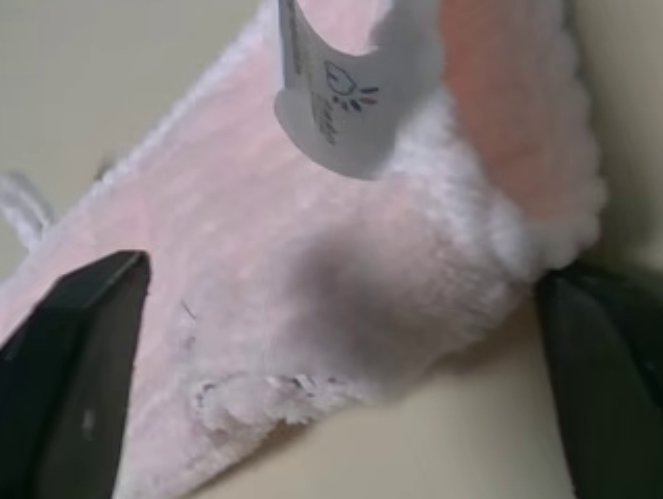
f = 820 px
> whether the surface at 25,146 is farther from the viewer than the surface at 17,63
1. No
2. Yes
1
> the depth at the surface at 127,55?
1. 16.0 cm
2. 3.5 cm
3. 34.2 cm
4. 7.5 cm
3
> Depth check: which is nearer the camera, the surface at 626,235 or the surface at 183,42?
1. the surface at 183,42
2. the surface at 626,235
2
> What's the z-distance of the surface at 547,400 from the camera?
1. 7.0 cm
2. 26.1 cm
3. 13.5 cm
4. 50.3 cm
3
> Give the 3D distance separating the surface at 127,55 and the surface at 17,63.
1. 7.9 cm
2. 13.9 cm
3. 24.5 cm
3
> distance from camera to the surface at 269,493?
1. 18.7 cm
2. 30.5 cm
1
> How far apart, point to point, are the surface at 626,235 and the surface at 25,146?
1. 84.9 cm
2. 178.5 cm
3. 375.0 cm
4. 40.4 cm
4
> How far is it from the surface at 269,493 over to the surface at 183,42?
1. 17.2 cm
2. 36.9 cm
1
